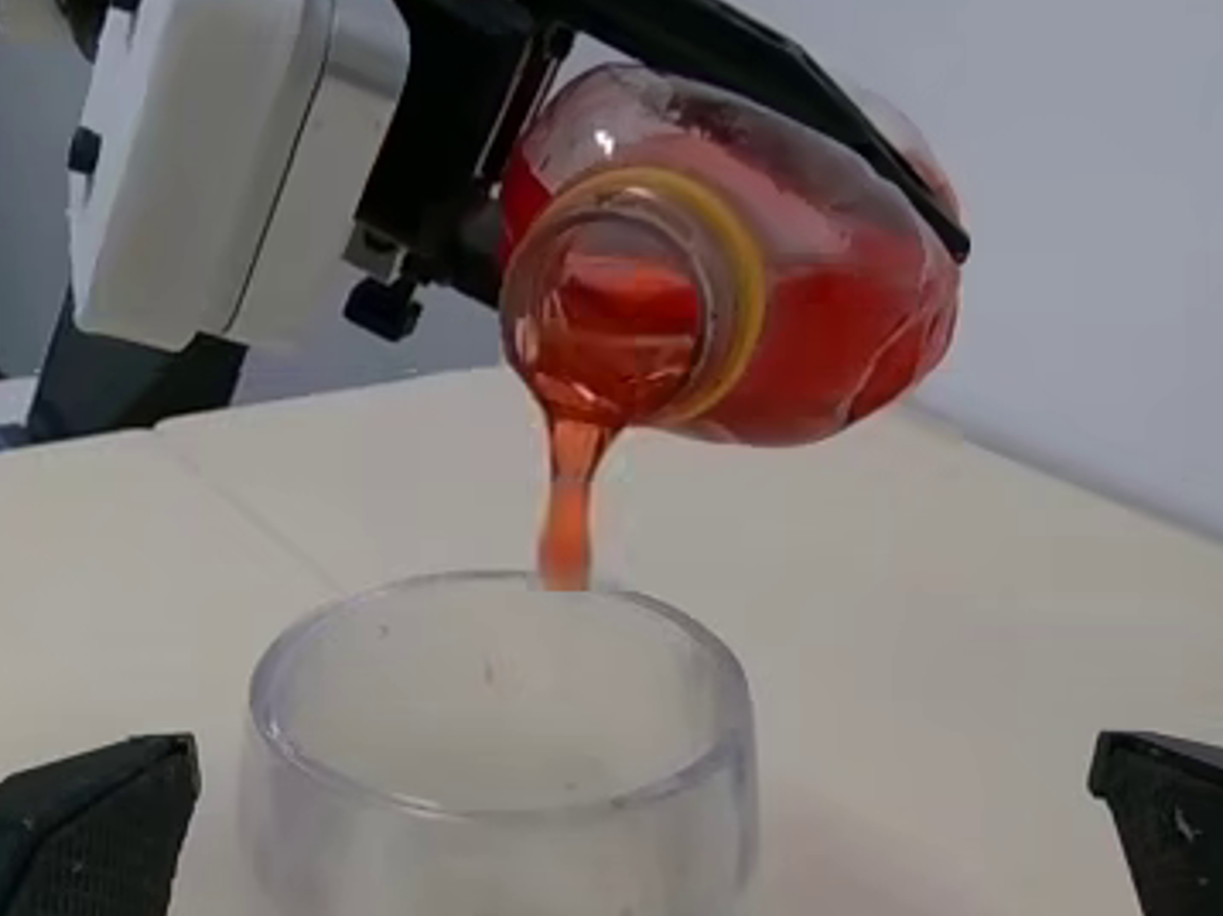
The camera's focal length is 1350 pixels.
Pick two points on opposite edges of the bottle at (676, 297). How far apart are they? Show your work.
Real size ~ 5.8 cm
Opposite edges: (558, 100), (764, 442)
Apparent size = sqrt((764 - 558)**2 + (442 - 100)**2) = 399 px
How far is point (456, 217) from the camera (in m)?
0.207
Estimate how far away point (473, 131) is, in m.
0.197
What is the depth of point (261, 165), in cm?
15.1
